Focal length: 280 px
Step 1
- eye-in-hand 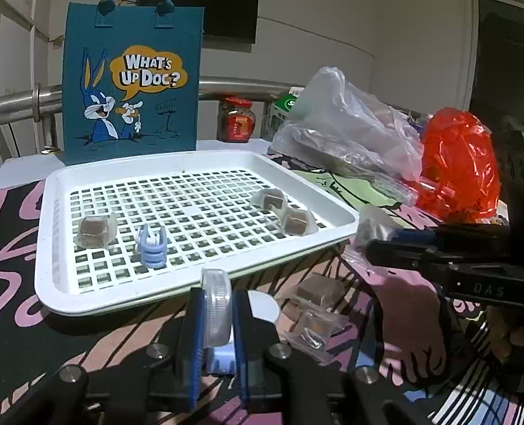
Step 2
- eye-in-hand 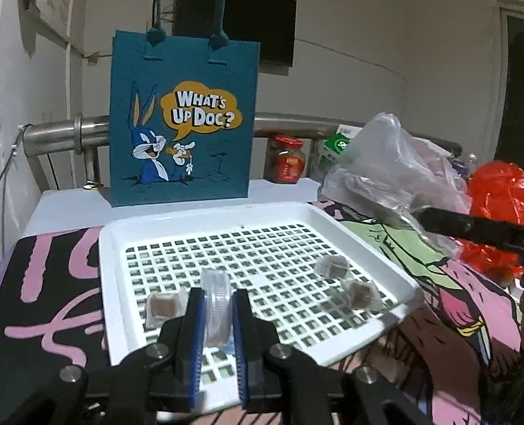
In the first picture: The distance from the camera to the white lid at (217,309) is 110 mm.
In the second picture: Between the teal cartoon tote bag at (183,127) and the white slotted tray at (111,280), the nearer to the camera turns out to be the white slotted tray.
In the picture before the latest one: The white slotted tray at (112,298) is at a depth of 147 mm.
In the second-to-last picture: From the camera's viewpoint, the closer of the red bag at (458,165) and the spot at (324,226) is the spot at (324,226).
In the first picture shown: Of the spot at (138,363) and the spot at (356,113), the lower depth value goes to the spot at (138,363).
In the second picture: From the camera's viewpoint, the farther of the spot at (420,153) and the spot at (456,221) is the spot at (420,153).
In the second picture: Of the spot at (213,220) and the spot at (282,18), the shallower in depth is the spot at (213,220).
